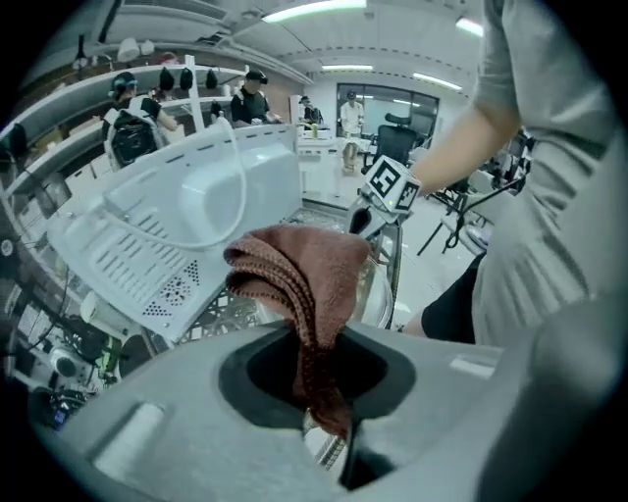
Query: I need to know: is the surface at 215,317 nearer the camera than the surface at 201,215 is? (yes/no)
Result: No.
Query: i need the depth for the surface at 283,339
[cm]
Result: Roughly 8.1 cm.
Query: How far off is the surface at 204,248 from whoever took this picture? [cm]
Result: Roughly 19.7 cm.
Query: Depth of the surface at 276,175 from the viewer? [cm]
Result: Roughly 28.8 cm.
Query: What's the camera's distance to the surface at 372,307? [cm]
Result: Roughly 24.1 cm.
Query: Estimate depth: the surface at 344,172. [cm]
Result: Roughly 282.6 cm.
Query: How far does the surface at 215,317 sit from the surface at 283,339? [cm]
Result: Roughly 23.5 cm.
